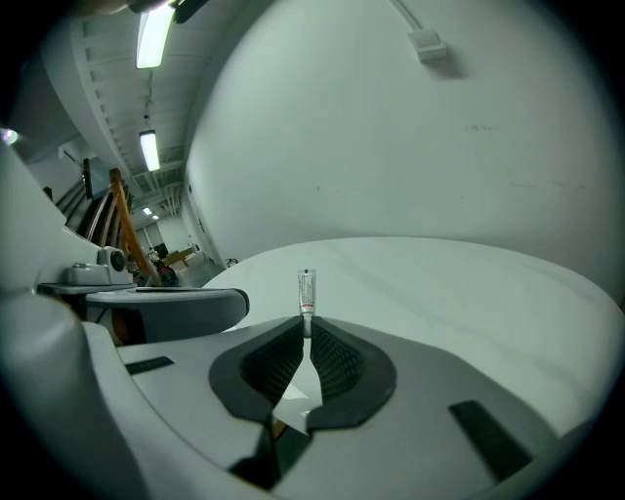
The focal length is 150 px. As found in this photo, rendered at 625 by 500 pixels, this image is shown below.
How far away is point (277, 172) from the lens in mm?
713

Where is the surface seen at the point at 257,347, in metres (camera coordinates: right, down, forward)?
(-0.028, 0.051, 0.065)

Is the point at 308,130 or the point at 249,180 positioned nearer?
the point at 308,130

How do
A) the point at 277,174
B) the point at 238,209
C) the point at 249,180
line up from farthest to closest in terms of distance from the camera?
the point at 238,209
the point at 249,180
the point at 277,174

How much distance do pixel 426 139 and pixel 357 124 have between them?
217 mm

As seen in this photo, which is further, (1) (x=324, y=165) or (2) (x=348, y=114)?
(1) (x=324, y=165)

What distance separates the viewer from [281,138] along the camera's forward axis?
601 mm

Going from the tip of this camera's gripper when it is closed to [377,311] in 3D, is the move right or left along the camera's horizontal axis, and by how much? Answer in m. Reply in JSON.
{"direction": "right", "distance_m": 0.124}

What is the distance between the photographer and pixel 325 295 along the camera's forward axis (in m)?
0.315

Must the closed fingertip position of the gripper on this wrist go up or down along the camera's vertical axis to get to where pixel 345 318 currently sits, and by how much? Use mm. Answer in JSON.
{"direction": "down", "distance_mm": 75}

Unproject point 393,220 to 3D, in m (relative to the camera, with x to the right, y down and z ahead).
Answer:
(0.272, -0.093, 0.461)

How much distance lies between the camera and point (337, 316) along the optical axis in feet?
0.840

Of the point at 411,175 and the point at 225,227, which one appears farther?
the point at 225,227

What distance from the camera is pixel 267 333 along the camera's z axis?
0.079m

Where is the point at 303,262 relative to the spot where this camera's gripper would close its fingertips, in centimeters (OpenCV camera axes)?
(-2.4, -0.5, 37.2)

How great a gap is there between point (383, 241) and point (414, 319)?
0.992 feet

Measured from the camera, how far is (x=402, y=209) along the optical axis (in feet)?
1.395

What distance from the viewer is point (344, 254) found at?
0.461 m

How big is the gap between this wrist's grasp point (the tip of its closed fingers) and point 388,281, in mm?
258

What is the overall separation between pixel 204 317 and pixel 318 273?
336 millimetres

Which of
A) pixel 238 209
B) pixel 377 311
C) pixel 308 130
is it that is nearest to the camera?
pixel 377 311

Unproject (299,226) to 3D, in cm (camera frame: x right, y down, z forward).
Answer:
(-7.1, -11.5, 78.0)

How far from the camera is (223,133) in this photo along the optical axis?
913 mm

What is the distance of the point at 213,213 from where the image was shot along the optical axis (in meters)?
1.851

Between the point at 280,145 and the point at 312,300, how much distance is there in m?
0.752

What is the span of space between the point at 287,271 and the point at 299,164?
1.555 ft

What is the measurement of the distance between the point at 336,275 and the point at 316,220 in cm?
37.5
